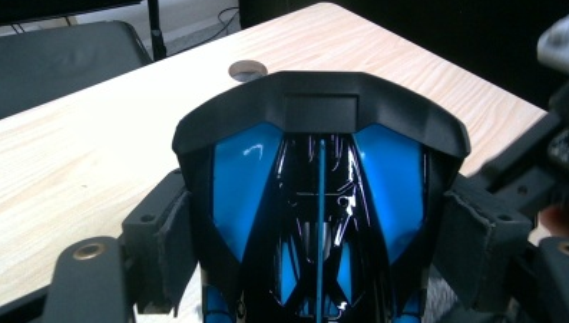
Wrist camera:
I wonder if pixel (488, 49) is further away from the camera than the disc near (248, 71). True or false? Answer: True
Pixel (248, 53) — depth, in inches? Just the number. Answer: 16.6
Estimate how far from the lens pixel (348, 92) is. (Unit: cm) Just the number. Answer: 7.1
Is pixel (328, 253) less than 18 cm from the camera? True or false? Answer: True
